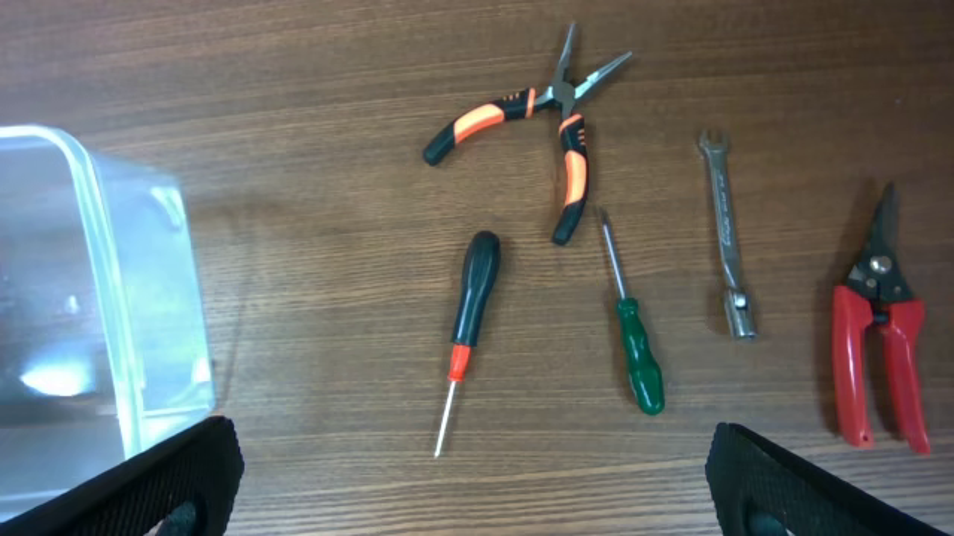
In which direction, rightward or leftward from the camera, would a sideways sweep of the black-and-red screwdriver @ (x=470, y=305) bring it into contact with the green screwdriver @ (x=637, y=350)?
Rightward
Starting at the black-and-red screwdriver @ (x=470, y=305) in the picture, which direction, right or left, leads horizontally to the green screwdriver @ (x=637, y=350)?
Right
